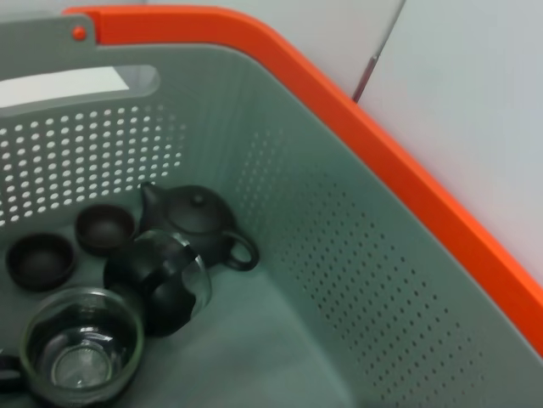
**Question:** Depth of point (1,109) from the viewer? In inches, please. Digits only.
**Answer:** 12.8

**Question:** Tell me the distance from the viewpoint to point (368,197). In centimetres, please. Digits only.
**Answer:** 33.5

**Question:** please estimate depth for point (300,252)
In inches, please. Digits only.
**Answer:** 16.0

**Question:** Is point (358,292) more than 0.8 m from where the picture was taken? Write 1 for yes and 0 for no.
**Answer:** 0

